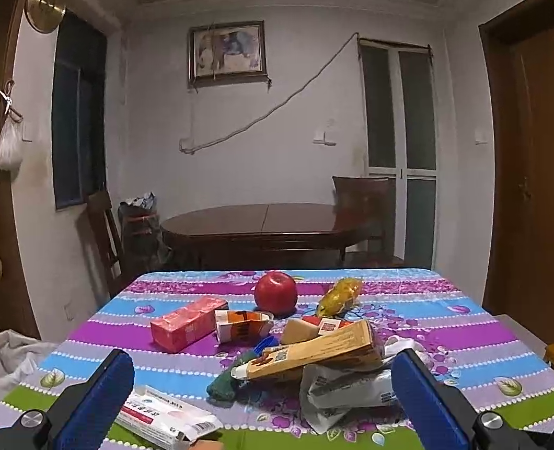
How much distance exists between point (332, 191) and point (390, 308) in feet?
6.13

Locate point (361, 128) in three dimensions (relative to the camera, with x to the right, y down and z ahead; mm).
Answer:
(641, -739, 2317)

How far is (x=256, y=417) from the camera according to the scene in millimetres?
307

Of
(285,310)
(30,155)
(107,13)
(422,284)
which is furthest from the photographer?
(107,13)

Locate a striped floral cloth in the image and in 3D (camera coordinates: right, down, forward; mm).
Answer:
(367, 447), at (94, 217, 253)

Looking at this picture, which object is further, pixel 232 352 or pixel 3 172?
pixel 3 172

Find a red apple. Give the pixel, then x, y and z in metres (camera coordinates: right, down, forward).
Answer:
[276,291], at (-0.001, 0.115, 0.544)

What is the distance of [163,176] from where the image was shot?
7.809ft

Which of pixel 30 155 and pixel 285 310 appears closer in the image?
pixel 285 310

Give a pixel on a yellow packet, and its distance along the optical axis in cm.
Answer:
(339,296), 55.7 cm

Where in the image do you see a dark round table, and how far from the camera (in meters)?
[263,227], 1.409 meters

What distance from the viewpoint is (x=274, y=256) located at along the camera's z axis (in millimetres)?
1328

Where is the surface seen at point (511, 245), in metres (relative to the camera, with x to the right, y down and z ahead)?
(1.637, 0.095, 1.802)

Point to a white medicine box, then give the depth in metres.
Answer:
[166, 418], 0.268 metres

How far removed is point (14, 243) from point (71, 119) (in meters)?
1.00

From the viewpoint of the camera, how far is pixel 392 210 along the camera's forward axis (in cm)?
246.6

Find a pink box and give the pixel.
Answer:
(187,323)

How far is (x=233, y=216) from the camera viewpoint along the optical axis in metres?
1.74

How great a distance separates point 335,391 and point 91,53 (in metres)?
2.59

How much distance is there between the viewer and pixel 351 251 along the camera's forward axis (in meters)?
2.33

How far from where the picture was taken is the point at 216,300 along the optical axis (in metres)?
0.54

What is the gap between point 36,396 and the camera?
11.55 inches

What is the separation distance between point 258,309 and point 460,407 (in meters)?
0.53
